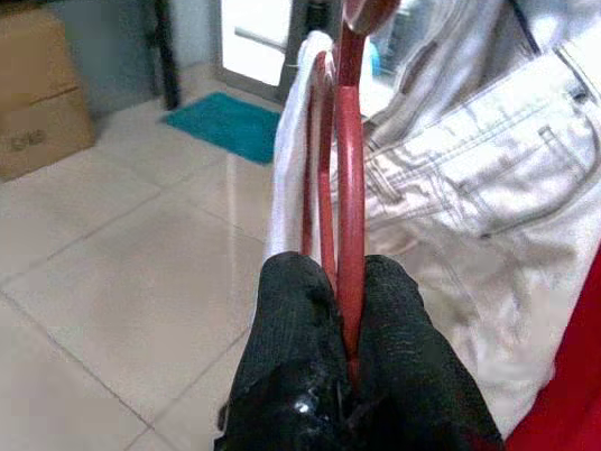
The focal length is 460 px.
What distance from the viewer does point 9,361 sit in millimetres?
852

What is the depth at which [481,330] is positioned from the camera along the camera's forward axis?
372 millimetres

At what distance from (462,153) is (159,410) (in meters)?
0.73

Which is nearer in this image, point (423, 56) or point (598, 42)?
point (598, 42)

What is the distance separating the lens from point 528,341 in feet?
1.09

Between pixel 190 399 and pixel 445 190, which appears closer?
pixel 445 190

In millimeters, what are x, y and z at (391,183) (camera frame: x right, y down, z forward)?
(69, -32, 342)

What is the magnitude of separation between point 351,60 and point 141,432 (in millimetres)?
848

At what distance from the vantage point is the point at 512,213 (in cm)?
28.7

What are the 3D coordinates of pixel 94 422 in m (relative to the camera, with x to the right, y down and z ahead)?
(-0.365, 0.349, 0.787)

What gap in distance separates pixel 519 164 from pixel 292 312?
0.806 ft

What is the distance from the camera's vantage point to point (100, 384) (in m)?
0.83

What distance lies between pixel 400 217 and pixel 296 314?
12.13 inches

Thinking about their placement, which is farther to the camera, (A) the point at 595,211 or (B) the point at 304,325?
(A) the point at 595,211

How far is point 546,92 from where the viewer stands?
0.825 ft

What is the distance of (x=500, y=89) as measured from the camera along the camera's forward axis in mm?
269

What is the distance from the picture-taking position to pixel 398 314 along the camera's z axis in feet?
0.23
